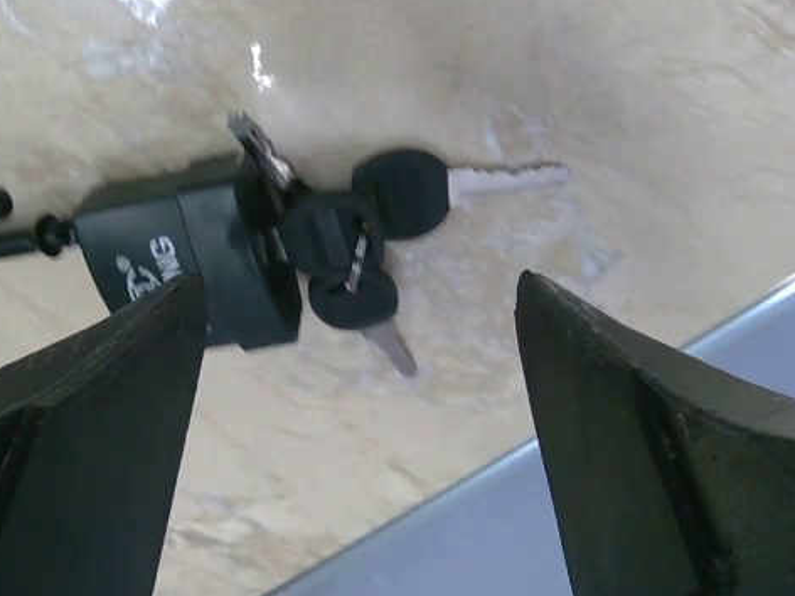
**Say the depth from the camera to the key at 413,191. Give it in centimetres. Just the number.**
18

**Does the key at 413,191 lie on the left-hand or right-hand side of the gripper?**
right

